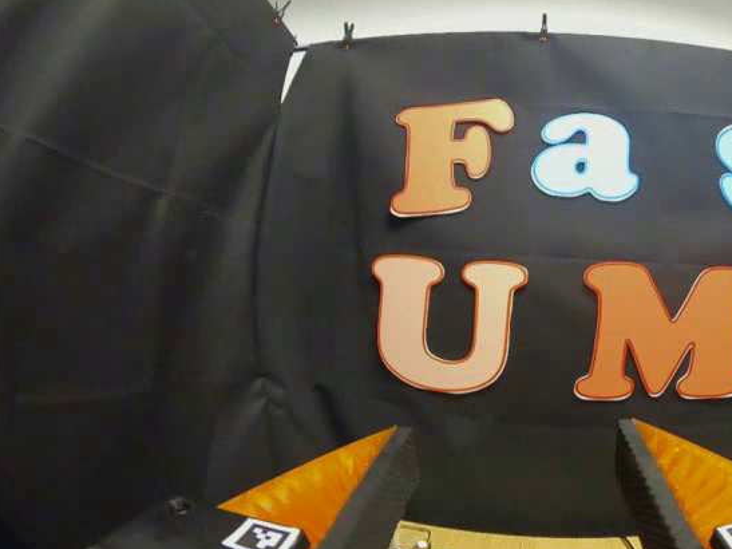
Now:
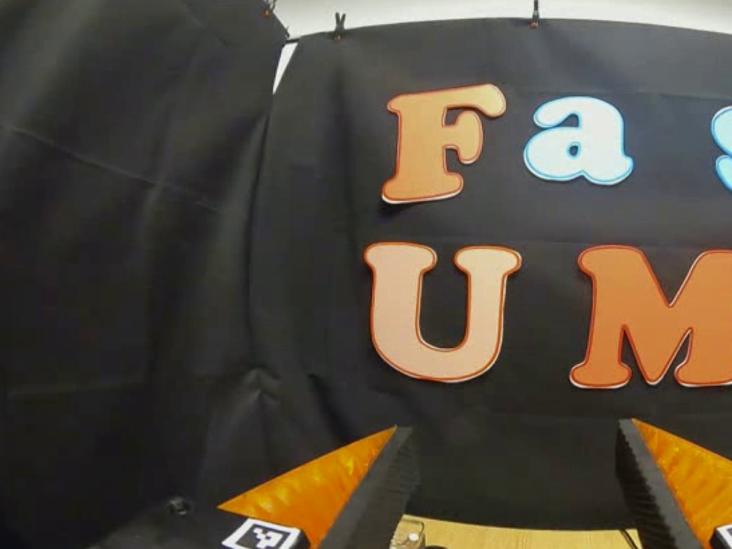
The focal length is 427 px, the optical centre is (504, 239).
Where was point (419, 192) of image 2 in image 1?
[427, 206]
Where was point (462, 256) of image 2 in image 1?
[469, 270]
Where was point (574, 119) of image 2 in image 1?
[581, 136]
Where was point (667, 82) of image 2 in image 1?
[672, 99]
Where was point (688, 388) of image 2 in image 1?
[689, 401]
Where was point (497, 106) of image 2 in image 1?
[505, 121]
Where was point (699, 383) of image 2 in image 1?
[699, 396]
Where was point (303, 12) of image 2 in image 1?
[311, 21]
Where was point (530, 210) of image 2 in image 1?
[537, 226]
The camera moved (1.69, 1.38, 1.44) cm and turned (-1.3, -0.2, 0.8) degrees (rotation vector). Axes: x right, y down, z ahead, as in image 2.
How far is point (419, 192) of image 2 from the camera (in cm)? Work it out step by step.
In image 1: (427, 206)
Lens distortion: too large to triangulate
Depth by eye ≈ 88.7 cm
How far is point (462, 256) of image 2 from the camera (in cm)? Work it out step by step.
In image 1: (469, 270)
Lens distortion: small
With the camera's turn undone = (469, 270) rotated by (1.3, 0.2, -0.8) degrees = (471, 261)
Parallax in x = 471 - 462 = 9 px, too small to triangulate
Depth by eye ≈ 82.5 cm
